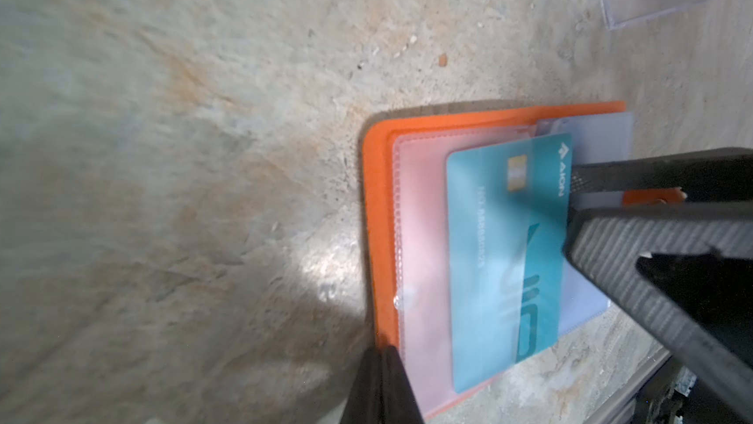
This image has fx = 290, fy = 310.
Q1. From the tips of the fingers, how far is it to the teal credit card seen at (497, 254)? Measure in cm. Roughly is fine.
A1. 5 centimeters

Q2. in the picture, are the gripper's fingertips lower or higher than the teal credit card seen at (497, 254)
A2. lower

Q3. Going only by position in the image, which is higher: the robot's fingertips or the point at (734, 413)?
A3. the robot's fingertips

